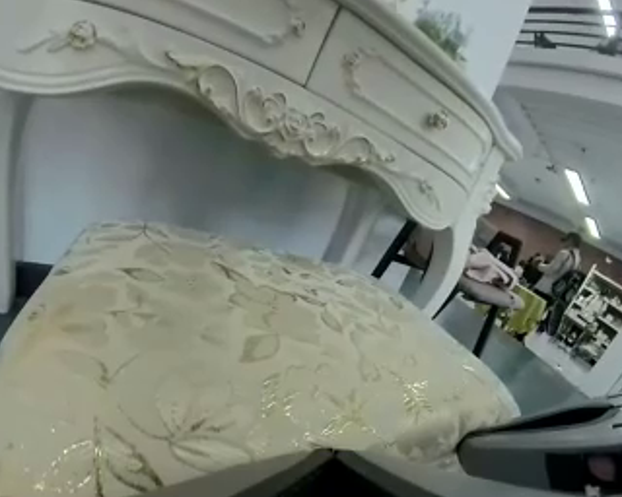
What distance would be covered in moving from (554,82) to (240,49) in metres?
3.687

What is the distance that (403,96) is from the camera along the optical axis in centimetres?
41.8

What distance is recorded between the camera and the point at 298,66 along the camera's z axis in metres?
0.353

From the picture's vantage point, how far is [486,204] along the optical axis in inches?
23.73

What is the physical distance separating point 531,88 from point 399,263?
10.629 feet

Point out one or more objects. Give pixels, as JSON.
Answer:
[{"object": "stool", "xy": [218, 373]}, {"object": "dressing table", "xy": [197, 26]}]

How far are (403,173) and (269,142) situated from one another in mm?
219

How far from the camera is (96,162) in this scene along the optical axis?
0.629 m

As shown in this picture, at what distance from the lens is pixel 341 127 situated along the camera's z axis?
40.2cm

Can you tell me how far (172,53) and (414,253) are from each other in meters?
0.755

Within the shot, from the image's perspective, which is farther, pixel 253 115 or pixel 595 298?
pixel 595 298

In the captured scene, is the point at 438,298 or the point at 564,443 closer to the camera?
the point at 564,443

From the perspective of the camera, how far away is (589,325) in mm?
4417

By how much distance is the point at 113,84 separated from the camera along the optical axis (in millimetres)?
265

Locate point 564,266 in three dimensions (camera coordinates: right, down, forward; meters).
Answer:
(3.168, 0.096, 2.972)

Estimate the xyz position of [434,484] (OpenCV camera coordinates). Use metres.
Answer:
(0.036, 0.068, 0.064)

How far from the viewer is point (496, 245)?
1.032 metres

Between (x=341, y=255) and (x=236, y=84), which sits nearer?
(x=236, y=84)
